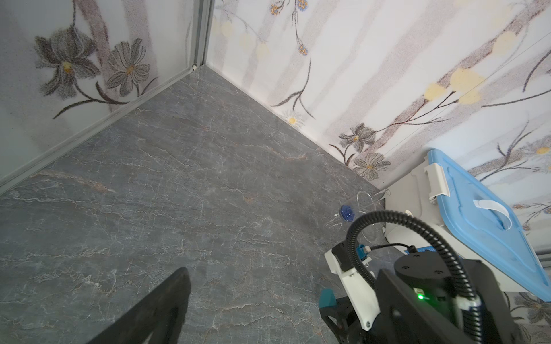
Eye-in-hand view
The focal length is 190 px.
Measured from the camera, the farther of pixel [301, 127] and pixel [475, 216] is pixel [301, 127].
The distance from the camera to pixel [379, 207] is 23 inches.
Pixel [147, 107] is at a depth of 15 inches.
